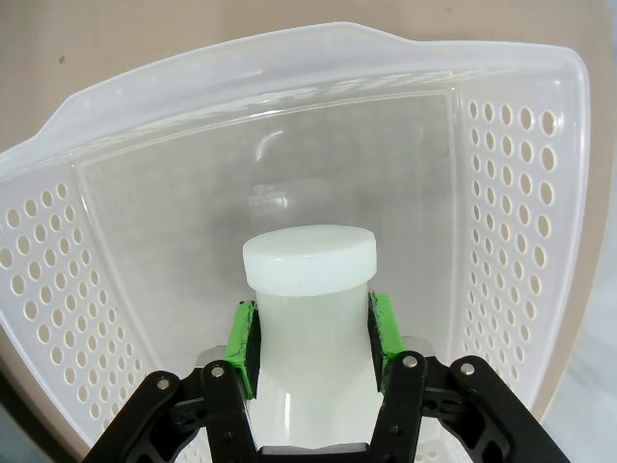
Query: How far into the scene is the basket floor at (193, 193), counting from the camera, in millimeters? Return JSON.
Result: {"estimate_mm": 154}
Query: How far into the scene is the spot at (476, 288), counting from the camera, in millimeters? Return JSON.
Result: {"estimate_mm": 164}
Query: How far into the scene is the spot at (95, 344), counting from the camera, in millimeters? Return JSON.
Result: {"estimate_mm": 146}
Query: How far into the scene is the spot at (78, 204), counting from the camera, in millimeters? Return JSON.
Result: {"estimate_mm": 147}
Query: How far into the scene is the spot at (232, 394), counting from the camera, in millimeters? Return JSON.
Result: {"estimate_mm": 89}
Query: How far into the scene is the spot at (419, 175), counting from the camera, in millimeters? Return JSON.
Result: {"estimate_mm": 157}
